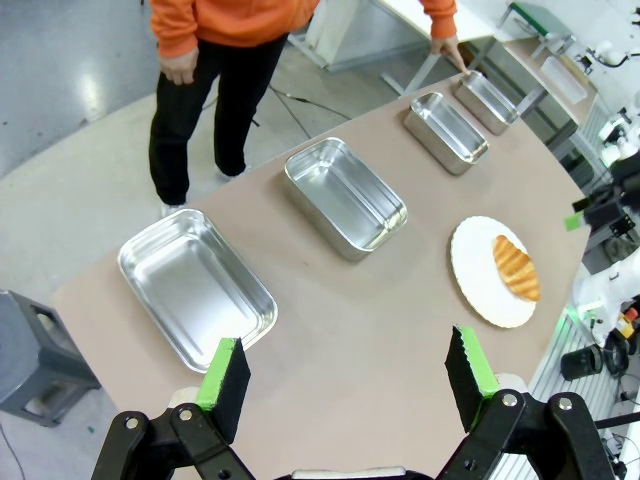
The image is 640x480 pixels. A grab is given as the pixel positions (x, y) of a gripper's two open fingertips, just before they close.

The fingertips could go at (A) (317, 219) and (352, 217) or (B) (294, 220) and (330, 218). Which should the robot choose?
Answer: B

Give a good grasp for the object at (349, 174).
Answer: [[366, 227], [389, 255]]

